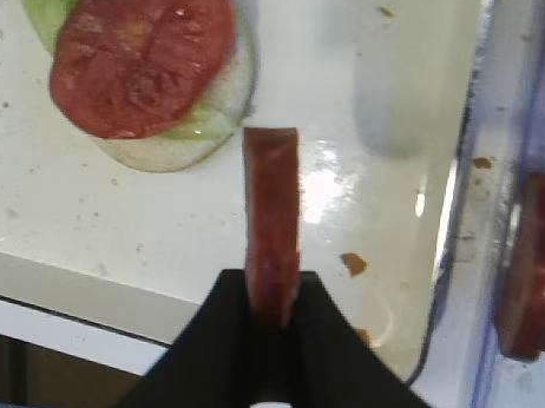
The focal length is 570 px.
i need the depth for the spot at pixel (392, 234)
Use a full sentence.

From the lens, the spot at pixel (392, 234) is about 9.5 in away.

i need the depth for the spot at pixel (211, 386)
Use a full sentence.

From the lens, the spot at pixel (211, 386) is about 3.1 in away.

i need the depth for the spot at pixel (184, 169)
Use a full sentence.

From the lens, the spot at pixel (184, 169) is about 10.2 in away.

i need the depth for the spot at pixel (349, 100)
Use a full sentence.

From the lens, the spot at pixel (349, 100) is about 9.1 in away.

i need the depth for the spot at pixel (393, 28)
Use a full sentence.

From the lens, the spot at pixel (393, 28) is about 8.6 in away.

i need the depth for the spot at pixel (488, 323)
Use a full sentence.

From the lens, the spot at pixel (488, 323) is about 9.6 in away.

